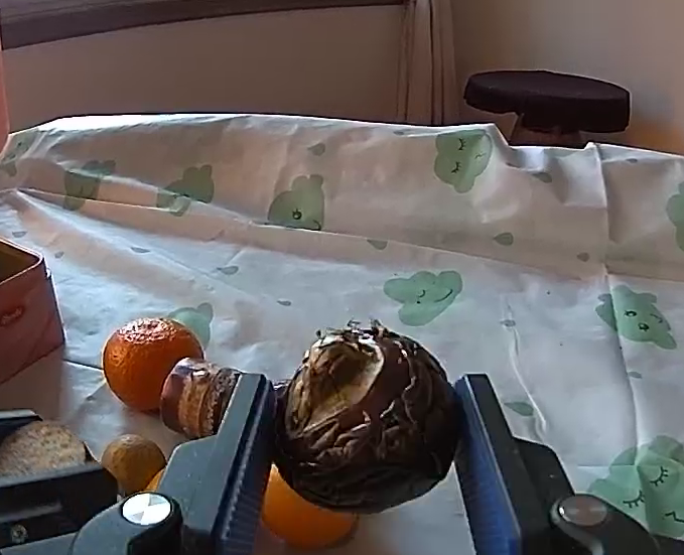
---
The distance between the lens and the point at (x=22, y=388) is 0.9 feet.
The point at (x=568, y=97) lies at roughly 6.2 feet from the camera.
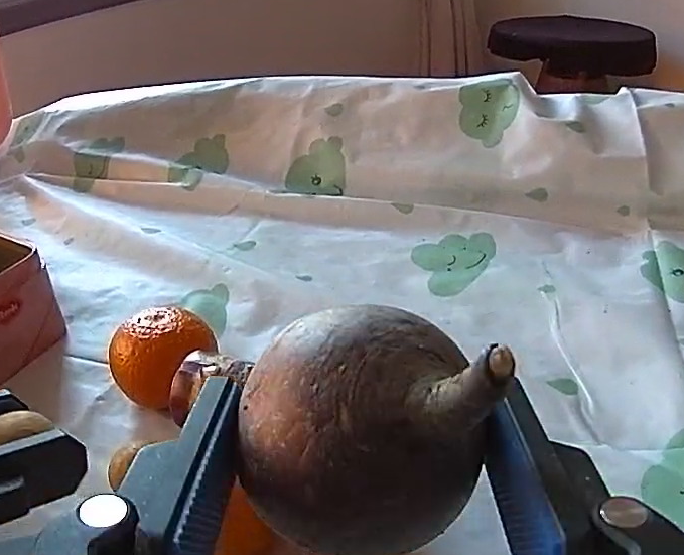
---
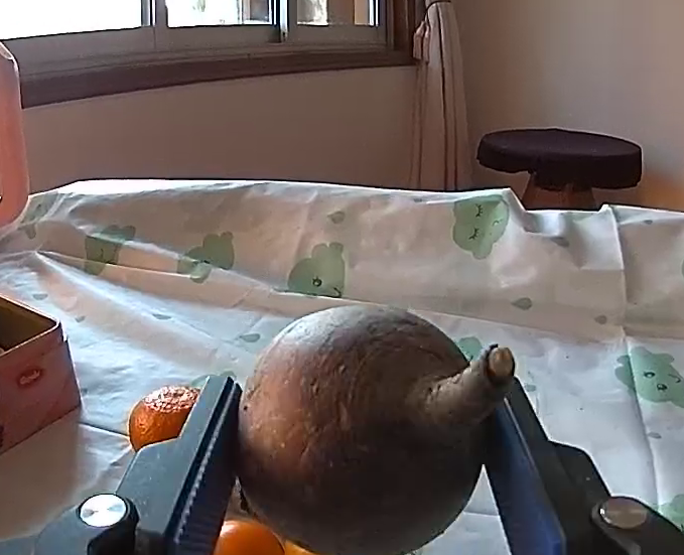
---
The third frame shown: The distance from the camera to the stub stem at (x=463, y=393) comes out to 0.3 feet.
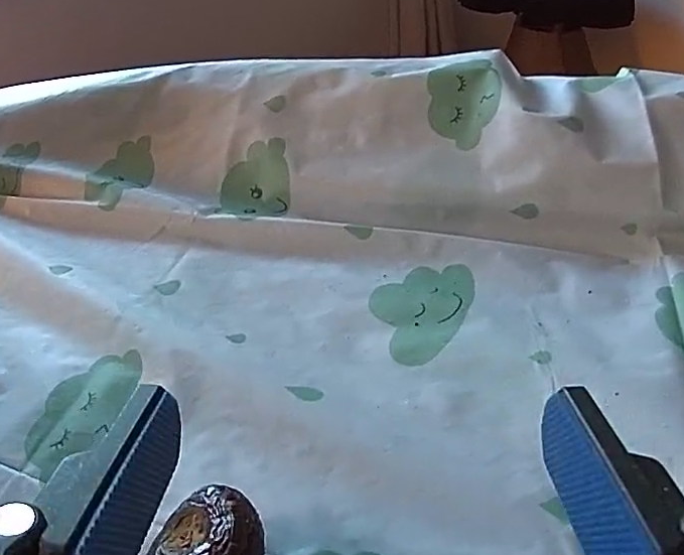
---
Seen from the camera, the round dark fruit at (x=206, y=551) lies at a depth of 0.5 feet.
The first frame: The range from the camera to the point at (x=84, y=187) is 1.6 feet.
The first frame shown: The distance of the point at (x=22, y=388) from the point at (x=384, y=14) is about 7.4 feet.
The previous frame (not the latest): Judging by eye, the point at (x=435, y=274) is 1.4 feet from the camera.
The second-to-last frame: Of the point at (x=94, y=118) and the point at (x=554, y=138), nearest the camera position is the point at (x=94, y=118).
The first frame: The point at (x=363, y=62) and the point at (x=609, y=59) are 3.3 feet apart.
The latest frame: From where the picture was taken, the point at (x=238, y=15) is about 5.4 feet away.
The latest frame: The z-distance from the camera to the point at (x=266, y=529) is 0.6 feet.
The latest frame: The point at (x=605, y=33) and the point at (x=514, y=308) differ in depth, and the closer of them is the point at (x=514, y=308).
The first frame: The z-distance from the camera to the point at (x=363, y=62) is 7.3 feet.
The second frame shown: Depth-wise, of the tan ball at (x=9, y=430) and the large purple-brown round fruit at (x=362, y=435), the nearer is the large purple-brown round fruit.
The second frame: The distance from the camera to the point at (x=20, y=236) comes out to 1.3 feet.
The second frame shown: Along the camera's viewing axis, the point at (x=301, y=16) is 5.9 feet out.
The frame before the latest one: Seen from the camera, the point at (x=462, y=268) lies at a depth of 1.4 feet.
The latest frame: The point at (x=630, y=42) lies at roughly 6.8 feet from the camera.
